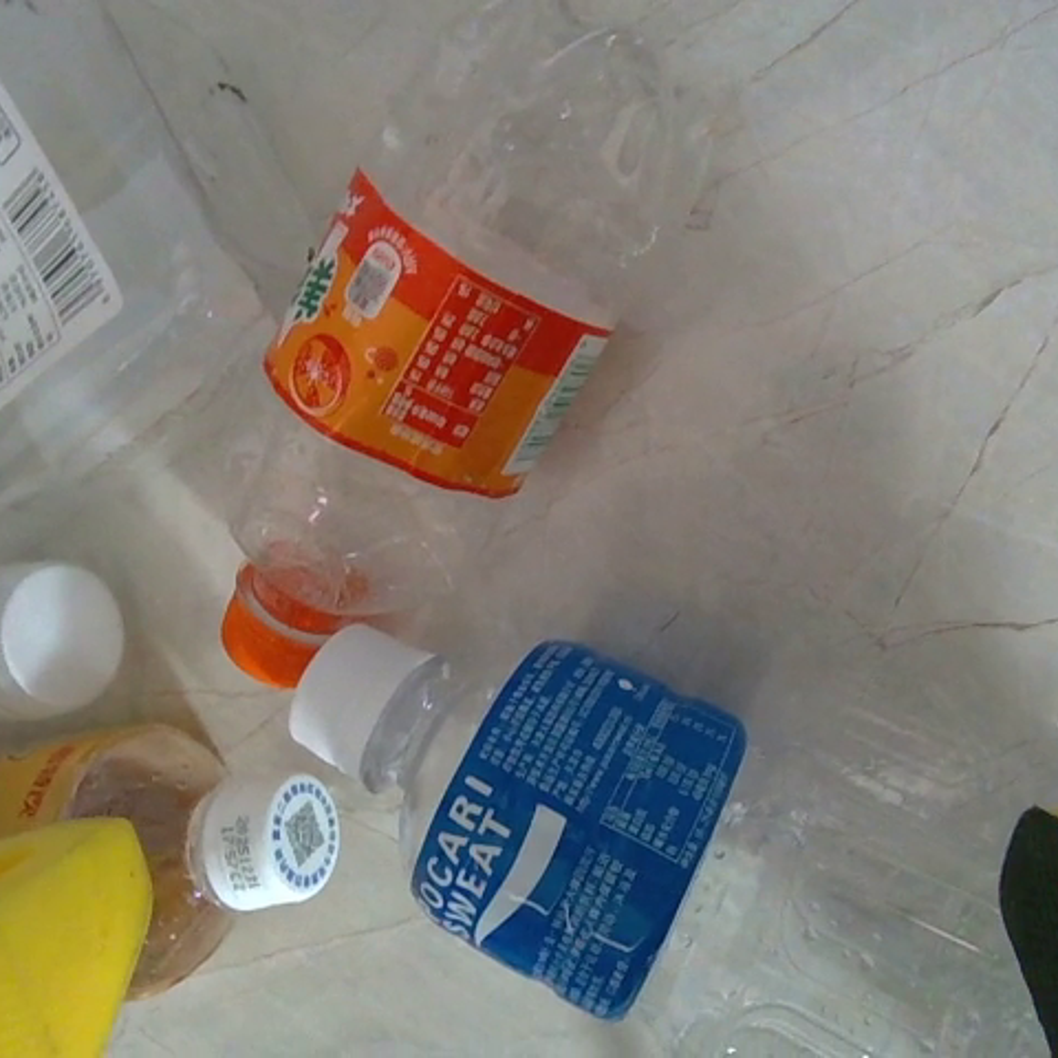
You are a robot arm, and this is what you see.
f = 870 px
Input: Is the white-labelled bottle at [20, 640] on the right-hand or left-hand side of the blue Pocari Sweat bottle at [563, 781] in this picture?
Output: left
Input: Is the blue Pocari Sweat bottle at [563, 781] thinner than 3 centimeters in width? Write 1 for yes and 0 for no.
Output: 0
